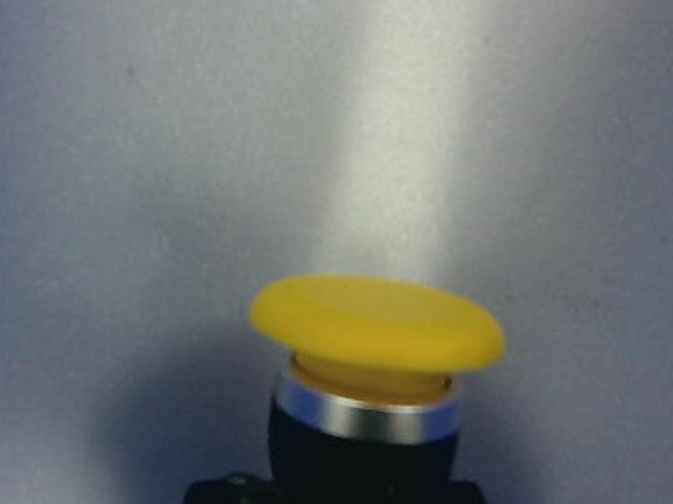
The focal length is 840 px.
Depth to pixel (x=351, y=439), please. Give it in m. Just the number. 0.125
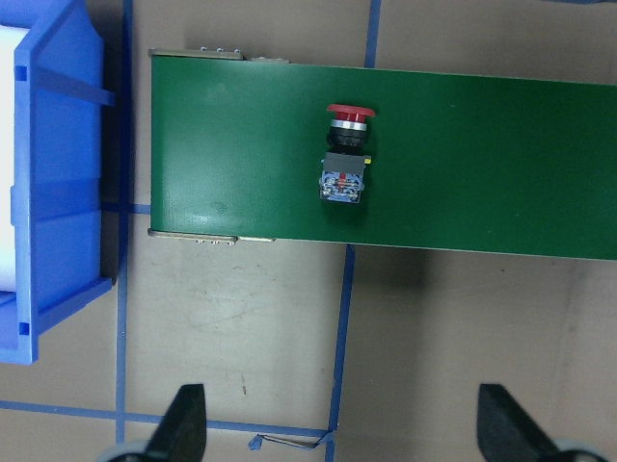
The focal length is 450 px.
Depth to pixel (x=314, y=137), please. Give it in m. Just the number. 0.383
